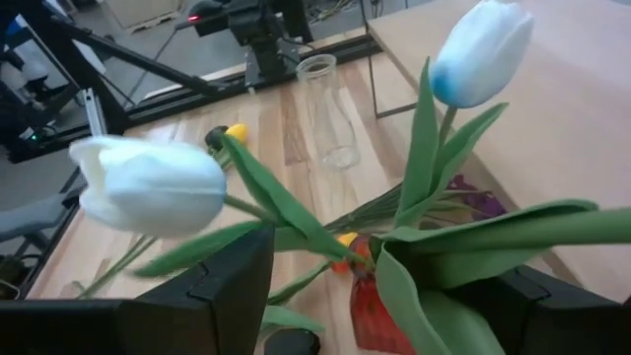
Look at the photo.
Which is the closer of the two, the spot at (340, 314) or the spot at (204, 124)?
The spot at (340, 314)
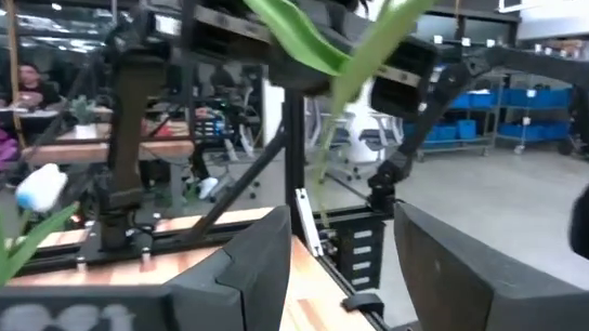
Which is the closer of the two, the green leaf located at (291, 28) or the spot at (296, 318)?
The green leaf located at (291, 28)
